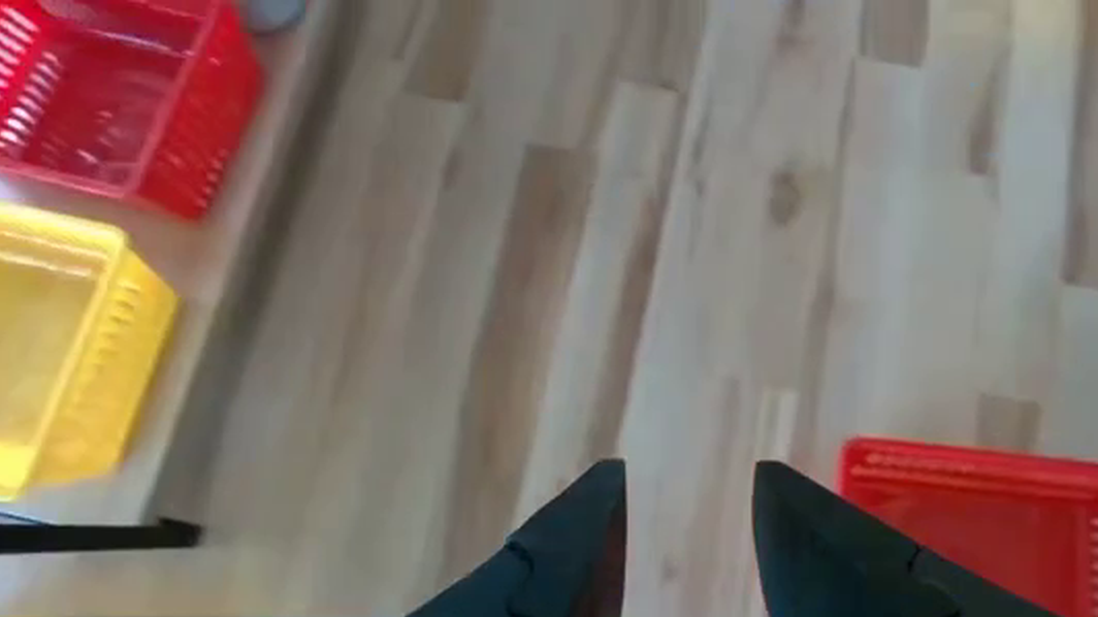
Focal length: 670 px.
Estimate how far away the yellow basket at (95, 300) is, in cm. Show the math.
Real size ~ 10.8 cm
Edge pixels: (76, 219), (76, 479)
Size in the image = 479 - 219 = 260 px
Distance = focal length * real size / size in the image = 670 * 10.8 / 260 = 27.8 cm
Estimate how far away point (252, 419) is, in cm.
35.8
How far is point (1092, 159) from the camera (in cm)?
37.8
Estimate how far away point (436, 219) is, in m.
0.380
